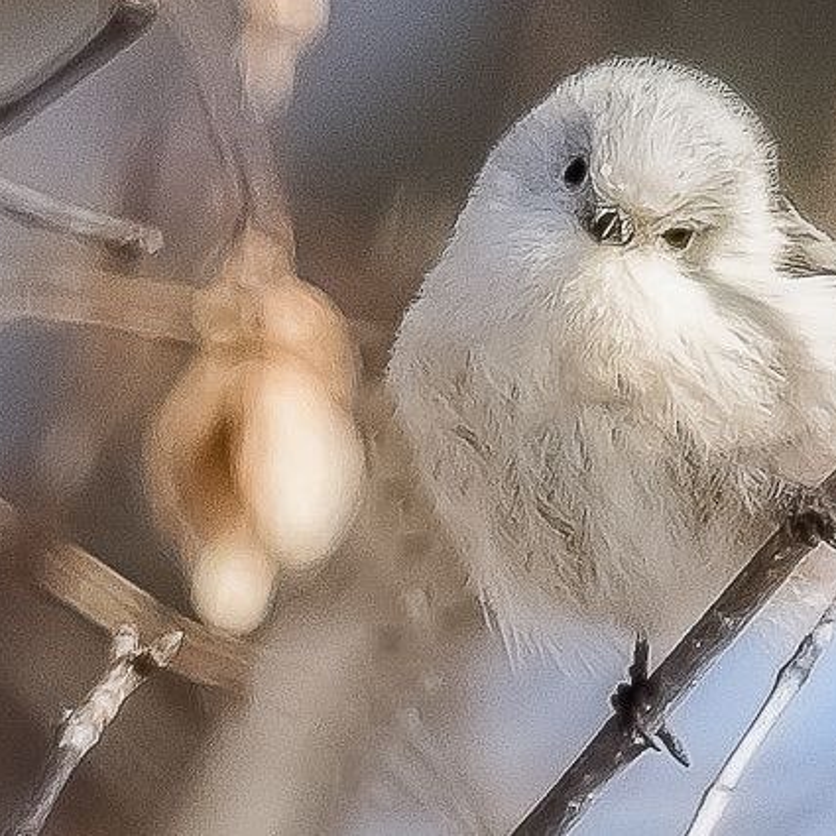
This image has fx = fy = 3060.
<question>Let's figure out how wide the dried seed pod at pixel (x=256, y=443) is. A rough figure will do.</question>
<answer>0.02 metres</answer>
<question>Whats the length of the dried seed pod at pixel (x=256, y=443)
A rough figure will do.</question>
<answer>0.04 metres</answer>
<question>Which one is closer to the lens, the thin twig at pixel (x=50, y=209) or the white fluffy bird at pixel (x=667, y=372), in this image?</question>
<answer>the thin twig</answer>
